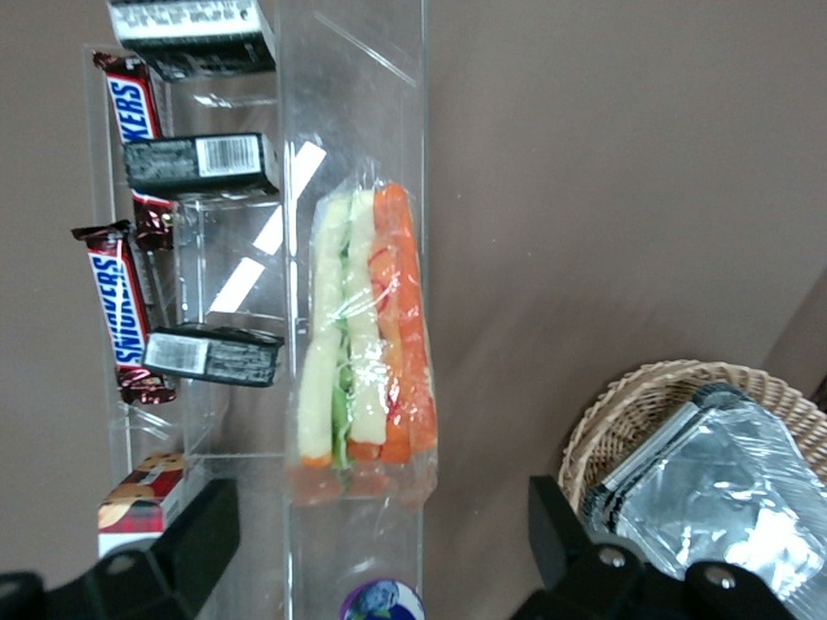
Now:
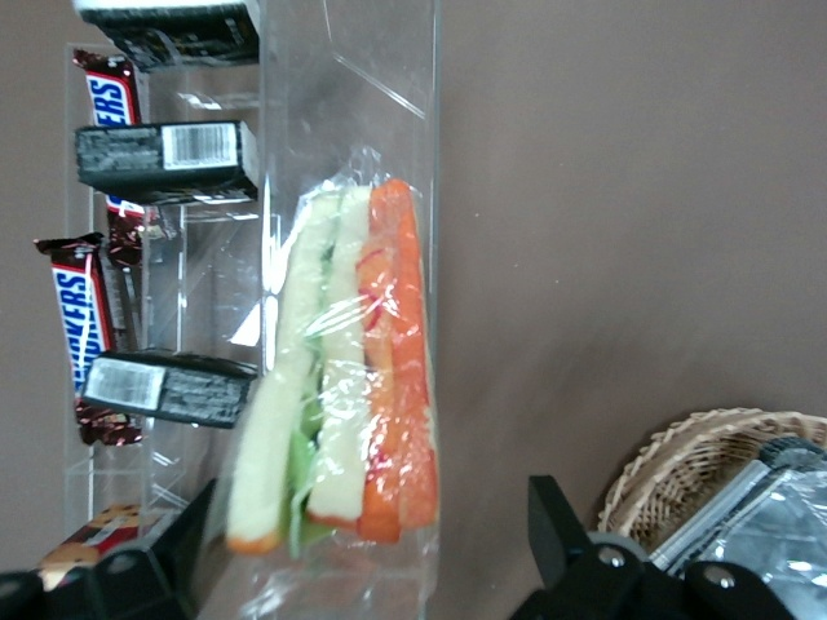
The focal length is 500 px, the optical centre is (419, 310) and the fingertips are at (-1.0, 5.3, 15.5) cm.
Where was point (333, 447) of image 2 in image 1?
[363, 397]
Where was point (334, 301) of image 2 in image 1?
[353, 291]
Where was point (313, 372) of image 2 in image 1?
[343, 345]
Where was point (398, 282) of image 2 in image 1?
[401, 274]
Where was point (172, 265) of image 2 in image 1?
[194, 248]
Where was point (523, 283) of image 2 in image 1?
[501, 256]
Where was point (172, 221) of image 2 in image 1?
[192, 209]
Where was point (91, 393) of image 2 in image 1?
[149, 361]
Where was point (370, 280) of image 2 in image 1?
[379, 272]
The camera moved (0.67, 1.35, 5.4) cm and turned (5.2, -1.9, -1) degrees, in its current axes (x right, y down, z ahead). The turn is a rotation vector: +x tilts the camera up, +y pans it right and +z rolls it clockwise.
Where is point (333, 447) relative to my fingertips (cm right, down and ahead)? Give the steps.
Same point in image 1: (363, 397)
Lens distortion: small
Corrected for the turn = (363, 397) rotated by (-5.2, 1.9, 1) degrees = (377, 443)
Disparity in x = 377 - 333 = 44 px
Pixels from centre = 377 - 419 = -42 px
Depth = (focal length · move right - pixels from centre · move ahead) / disparity = (500 · 0.67 - (-42) · 5.4) / 44 = (335 - (-226.8)) / 44 = 561.8 / 44 = 12.8 cm
Right of the camera = (x - centre x) · depth / focal length = (333 - 419) · 12.8 / 500 = -2.2 cm
Down from the camera = (y - centre y) · depth / focal length = (447 - 310) · 12.8 / 500 = 3.5 cm
Offset = (right, down, depth) - fingertips = (-2.2, 3.5, 12.8) - (-1.0, 5.3, 15.5) = (-1.2, -1.8, -2.7) cm
Between the fingers? no
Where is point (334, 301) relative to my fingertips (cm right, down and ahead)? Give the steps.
Same point in image 1: (353, 291)
Lens distortion: small
Corrected for the turn = (353, 291) rotated by (-5.2, 1.9, 1) degrees = (370, 335)
Disparity in x = 370 - 334 = 36 px
Pixels from centre = 370 - 419 = -49 px
Depth = (focal length · move right - pixels from centre · move ahead) / disparity = (500 · 0.67 - (-49) · 5.4) / 36 = (335 - (-264.6)) / 36 = 599.6 / 36 = 16.7 cm
Right of the camera = (x - centre x) · depth / focal length = (334 - 419) · 16.7 / 500 = -2.8 cm
Down from the camera = (y - centre y) · depth / focal length = (301 - 310) · 16.7 / 500 = -0.3 cm
Offset = (right, down, depth) - fingertips = (-2.8, -0.3, 16.7) - (-1.0, 5.3, 15.5) = (-1.8, -5.6, 1.2) cm
Between the fingers? no
